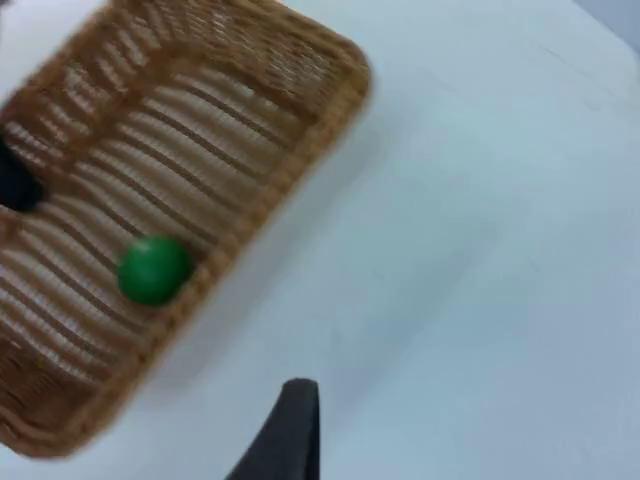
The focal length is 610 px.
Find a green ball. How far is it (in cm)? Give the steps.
Position in the image: (154, 270)
Edge pixels: (130, 298), (177, 241)
Apparent span = √((177 - 130)² + (298 - 241)²) = 74 px
Actual span ≈ 5.6 cm
Distance from the camera = focal length × actual span / apparent span = 610 × 5.6 / 74 = 46.2 cm
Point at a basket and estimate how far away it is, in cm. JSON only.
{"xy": [178, 117], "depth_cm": 55.3}
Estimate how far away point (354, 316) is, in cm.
47.4
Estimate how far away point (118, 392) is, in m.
0.383
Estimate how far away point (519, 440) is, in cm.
43.2
